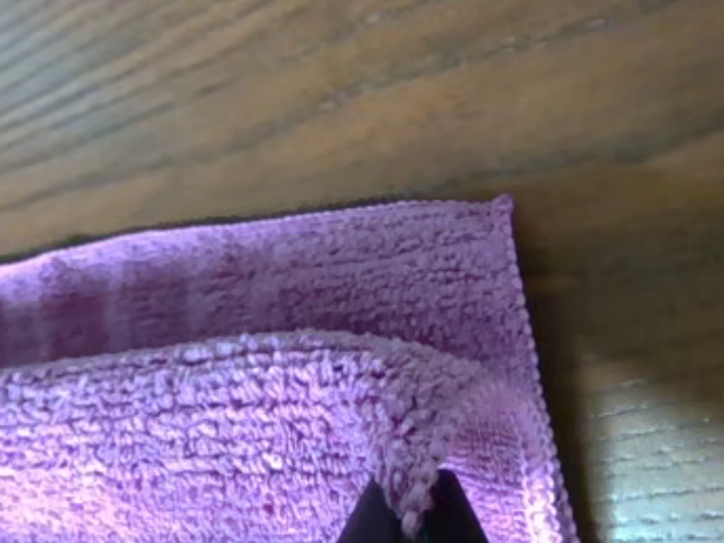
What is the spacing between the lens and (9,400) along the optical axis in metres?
0.177

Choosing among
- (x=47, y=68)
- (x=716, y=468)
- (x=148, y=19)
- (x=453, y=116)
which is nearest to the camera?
(x=716, y=468)

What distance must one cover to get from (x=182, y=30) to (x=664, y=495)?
6.31 inches

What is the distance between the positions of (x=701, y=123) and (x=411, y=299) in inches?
2.57

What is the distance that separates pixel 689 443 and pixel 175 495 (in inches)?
4.25

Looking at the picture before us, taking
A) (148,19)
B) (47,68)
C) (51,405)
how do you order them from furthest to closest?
(47,68)
(148,19)
(51,405)

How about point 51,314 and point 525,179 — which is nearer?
point 525,179

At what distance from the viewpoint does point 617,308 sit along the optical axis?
4.91 inches

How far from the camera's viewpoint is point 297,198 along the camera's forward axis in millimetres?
164

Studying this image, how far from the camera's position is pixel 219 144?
6.99 inches

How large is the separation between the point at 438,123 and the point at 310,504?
82 millimetres

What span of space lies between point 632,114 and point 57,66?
170 millimetres

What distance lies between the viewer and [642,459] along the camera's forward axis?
0.122 meters

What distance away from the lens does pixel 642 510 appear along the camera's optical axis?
0.402 ft

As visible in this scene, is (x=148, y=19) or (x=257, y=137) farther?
(x=148, y=19)

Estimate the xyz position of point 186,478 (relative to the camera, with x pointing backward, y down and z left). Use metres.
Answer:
(-0.152, 0.045, 0.038)

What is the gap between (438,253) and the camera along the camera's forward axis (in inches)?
5.56

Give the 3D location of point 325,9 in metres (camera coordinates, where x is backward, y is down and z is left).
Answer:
(-0.160, -0.061, 0.008)

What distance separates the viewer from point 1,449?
18.0 cm

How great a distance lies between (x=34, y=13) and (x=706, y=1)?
19.4 centimetres

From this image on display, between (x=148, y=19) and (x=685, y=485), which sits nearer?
(x=685, y=485)

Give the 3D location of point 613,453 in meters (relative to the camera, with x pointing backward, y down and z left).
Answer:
(-0.125, 0.034, -0.047)

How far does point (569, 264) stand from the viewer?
5.10 inches
